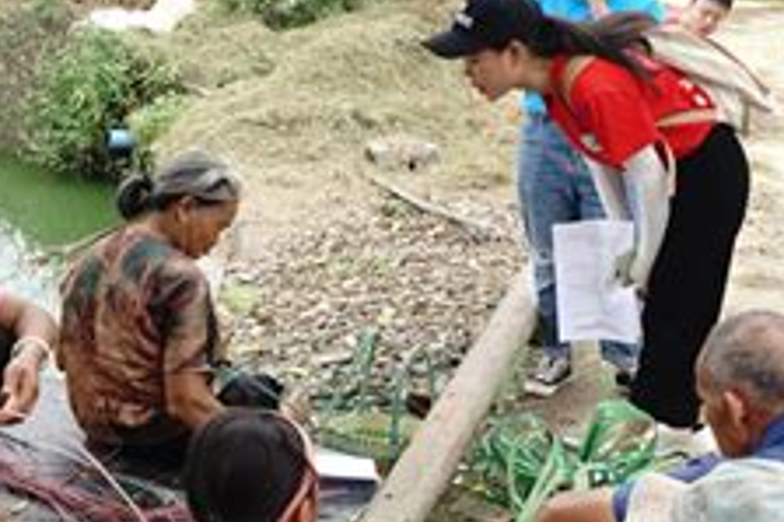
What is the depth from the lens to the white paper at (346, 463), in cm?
393.0
